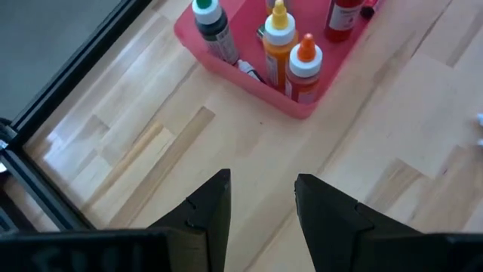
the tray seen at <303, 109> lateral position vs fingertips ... 5.0 cm right
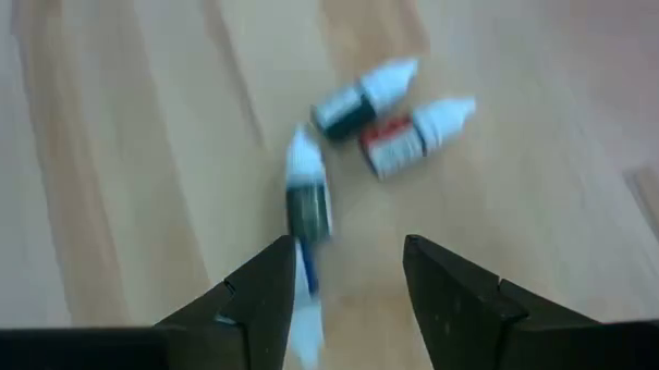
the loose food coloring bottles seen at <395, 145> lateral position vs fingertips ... 1.7 cm right
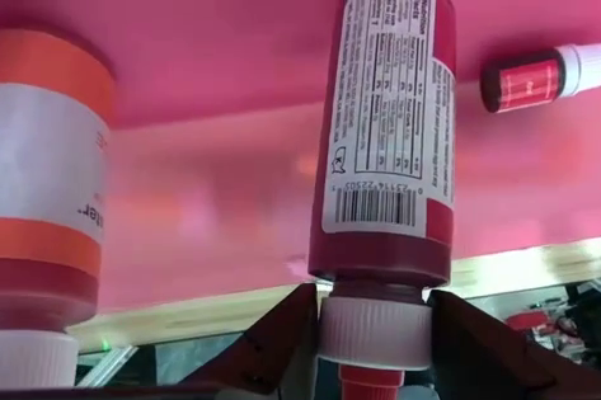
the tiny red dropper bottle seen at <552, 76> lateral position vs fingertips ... 6.2 cm right
